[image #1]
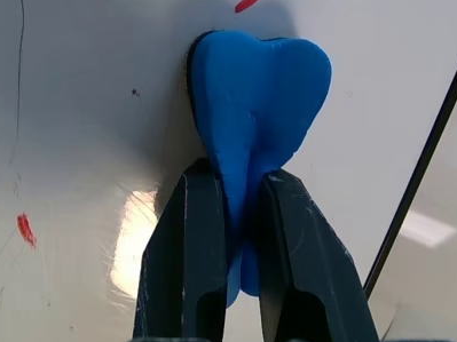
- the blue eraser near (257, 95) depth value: 114 millimeters
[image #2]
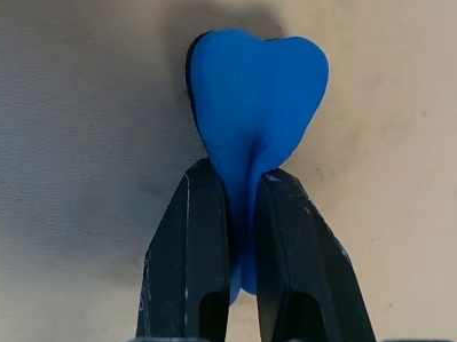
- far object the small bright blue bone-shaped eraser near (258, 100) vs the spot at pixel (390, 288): The spot at pixel (390, 288)
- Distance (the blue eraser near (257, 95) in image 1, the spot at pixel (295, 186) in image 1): 25 millimeters
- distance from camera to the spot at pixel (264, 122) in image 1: 117 millimeters
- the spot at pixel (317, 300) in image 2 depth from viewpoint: 82 millimeters
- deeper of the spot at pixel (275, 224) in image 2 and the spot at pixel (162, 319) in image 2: The spot at pixel (275, 224) in image 2
